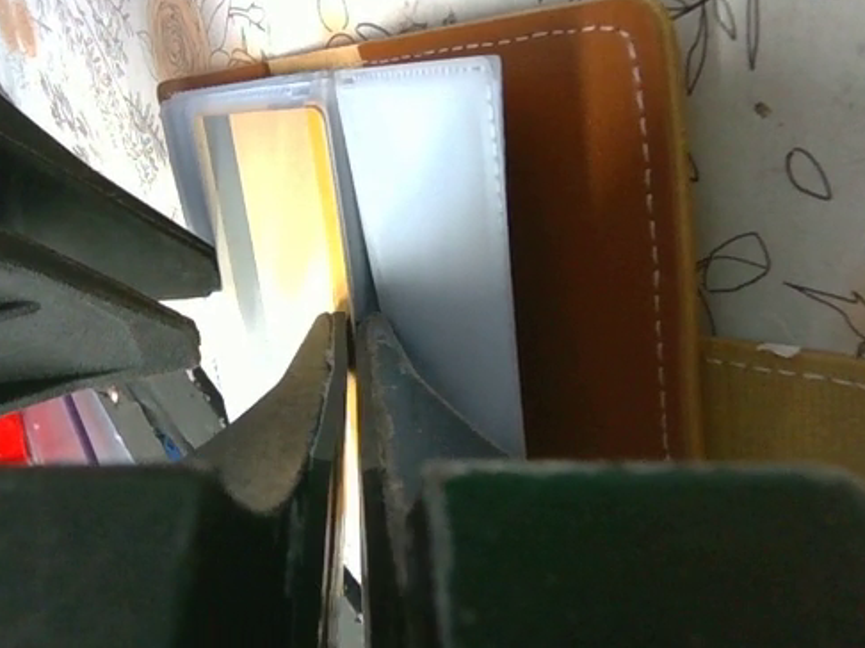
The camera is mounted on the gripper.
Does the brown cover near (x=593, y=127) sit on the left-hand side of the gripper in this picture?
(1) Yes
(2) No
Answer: 2
